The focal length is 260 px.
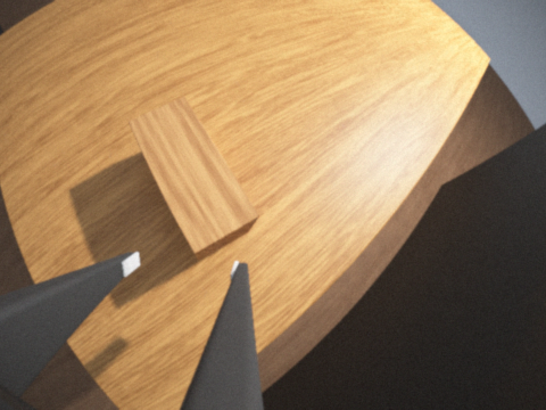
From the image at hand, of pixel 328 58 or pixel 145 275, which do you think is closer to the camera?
pixel 145 275

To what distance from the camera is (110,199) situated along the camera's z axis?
0.699 feet

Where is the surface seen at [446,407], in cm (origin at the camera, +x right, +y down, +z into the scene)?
(30.4, 34.0, 27.1)

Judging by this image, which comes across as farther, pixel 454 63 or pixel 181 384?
pixel 454 63

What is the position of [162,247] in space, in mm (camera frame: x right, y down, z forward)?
(-99, 38, 213)

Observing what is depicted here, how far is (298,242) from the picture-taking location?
245mm

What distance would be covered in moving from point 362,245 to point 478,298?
453 mm

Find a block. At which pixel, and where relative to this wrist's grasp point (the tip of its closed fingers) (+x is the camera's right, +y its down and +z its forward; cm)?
(193, 178), offset (-0.2, -5.6, 2.8)

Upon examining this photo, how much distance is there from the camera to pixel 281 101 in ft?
0.962

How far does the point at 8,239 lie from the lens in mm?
663

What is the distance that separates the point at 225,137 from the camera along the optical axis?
26.1cm

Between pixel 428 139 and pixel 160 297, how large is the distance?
412 mm

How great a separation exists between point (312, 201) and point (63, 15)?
22.00 inches

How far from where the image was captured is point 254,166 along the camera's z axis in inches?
10.15

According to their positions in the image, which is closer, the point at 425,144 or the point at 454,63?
the point at 425,144

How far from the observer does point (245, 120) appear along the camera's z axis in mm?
273

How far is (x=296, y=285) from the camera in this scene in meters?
0.231

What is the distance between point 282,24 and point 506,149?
1150mm
